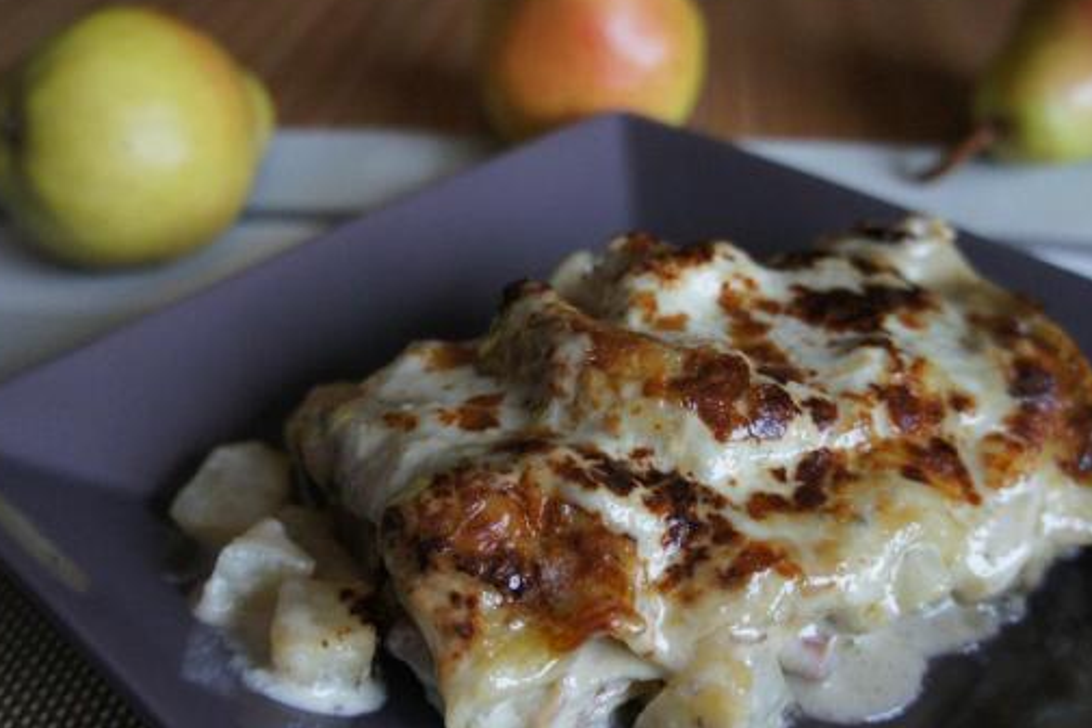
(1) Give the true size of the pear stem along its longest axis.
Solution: About 2.5 centimeters.
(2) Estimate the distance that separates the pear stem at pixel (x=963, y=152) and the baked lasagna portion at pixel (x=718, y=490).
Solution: About 20.0 centimeters.
